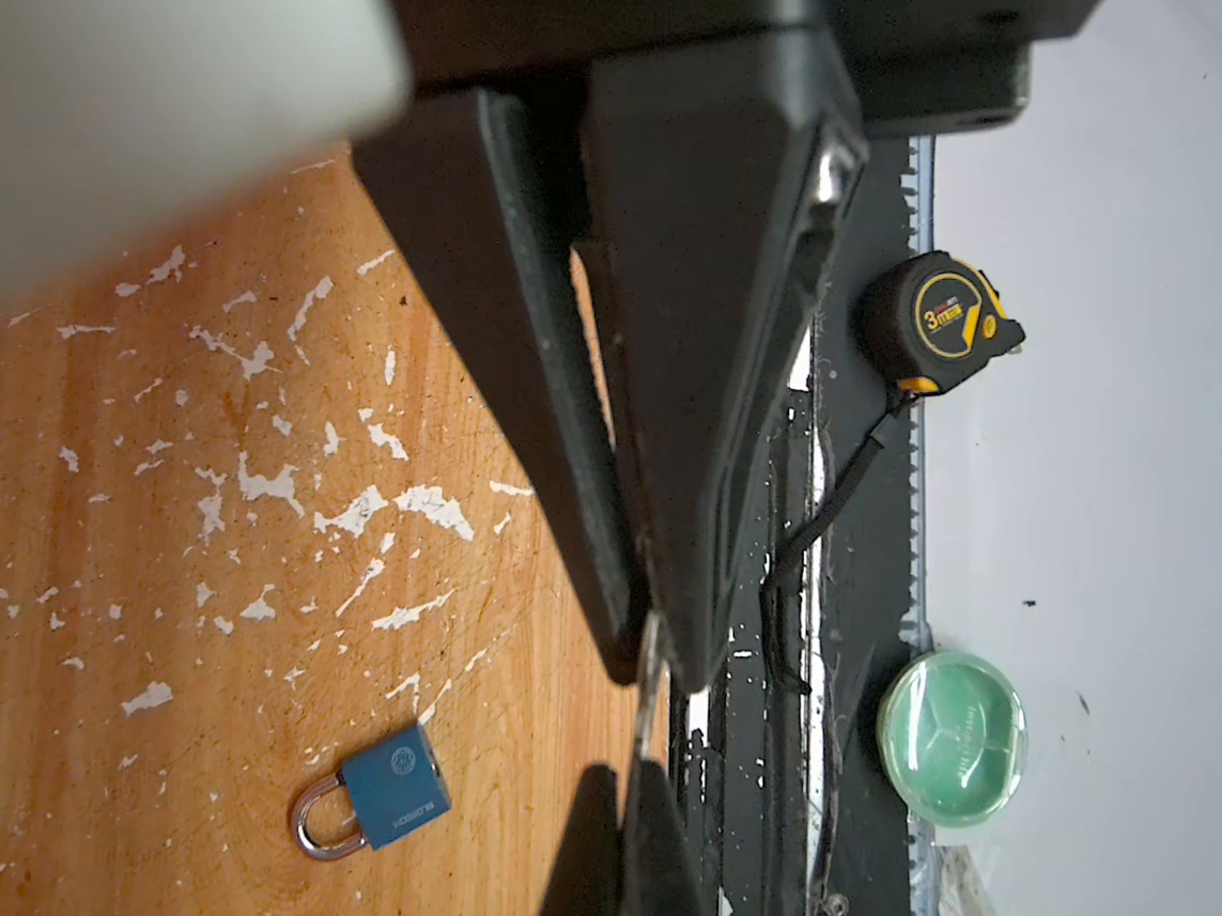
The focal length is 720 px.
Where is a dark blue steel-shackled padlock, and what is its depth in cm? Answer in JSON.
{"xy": [389, 780], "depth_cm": 30.9}
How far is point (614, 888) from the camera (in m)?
0.07
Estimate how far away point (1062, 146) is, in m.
0.41
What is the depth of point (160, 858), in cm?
30.3
